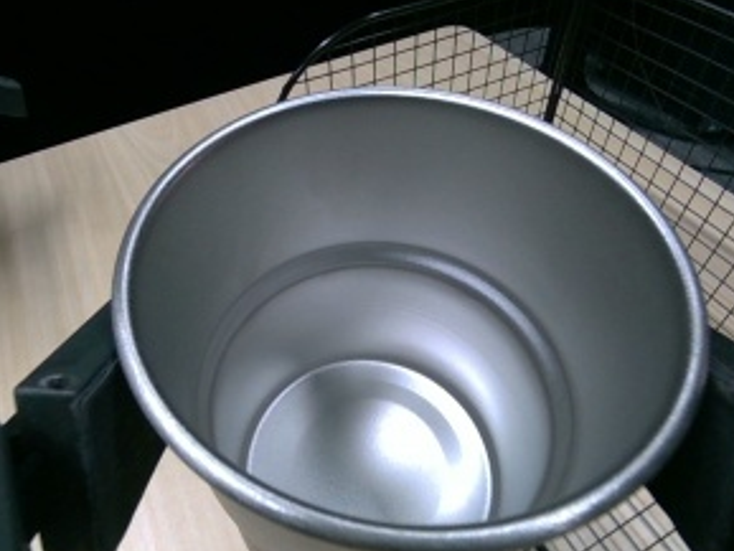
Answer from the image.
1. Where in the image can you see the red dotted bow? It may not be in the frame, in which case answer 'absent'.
absent
